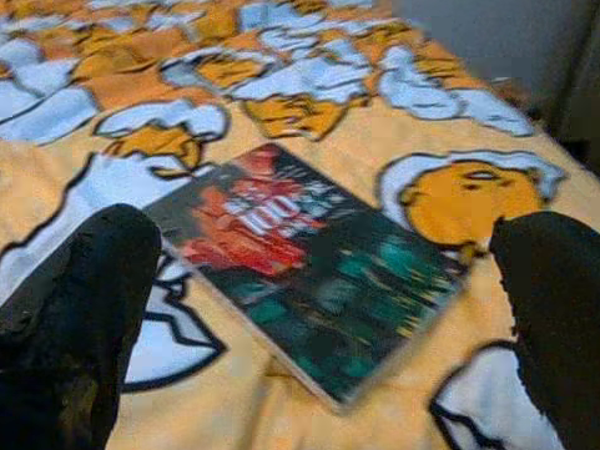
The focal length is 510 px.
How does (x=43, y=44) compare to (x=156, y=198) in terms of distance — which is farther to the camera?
(x=43, y=44)

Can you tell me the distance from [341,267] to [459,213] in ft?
0.41

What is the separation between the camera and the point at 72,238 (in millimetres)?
83

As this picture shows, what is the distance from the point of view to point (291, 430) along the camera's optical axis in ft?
0.86

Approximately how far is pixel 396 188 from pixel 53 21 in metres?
0.77

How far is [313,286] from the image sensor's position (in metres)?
0.32

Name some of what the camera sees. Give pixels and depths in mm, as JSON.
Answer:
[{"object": "book", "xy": [311, 266], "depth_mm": 336}]

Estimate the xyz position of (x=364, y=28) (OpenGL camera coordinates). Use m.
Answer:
(0.116, 0.351, -0.886)

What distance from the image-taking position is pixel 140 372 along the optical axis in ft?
0.90

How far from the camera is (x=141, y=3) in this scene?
1.02 m

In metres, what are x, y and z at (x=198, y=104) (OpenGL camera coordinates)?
(-0.116, 0.139, -0.574)

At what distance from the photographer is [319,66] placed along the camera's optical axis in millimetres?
700

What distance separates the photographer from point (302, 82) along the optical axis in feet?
2.11

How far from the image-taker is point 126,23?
88.3 centimetres

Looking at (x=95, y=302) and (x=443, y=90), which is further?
(x=443, y=90)

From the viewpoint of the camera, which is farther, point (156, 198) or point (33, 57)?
point (33, 57)

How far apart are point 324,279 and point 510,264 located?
231 millimetres

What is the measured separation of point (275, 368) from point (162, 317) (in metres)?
0.07
